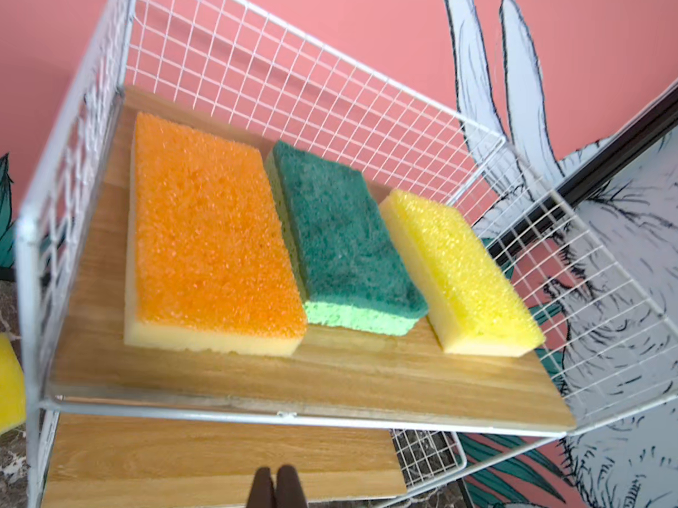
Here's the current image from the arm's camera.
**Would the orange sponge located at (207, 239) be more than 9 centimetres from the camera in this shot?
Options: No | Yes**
Yes

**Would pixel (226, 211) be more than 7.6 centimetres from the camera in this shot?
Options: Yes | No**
Yes

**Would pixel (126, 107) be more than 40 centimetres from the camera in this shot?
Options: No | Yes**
No

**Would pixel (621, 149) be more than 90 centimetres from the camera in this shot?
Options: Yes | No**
No

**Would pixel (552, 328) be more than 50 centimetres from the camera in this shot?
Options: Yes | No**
Yes

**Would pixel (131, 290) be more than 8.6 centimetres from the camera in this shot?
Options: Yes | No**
Yes

